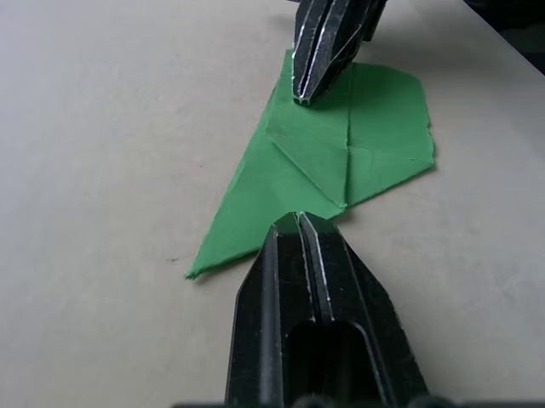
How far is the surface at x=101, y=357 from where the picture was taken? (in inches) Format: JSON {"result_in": 3.3}
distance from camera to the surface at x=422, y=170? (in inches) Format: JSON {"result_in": 5.2}
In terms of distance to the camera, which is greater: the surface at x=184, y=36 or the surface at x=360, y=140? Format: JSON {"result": "surface at x=184, y=36"}
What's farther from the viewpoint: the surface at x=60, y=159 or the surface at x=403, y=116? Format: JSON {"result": "surface at x=403, y=116"}
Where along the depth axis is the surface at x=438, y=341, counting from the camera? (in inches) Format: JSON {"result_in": 3.6}
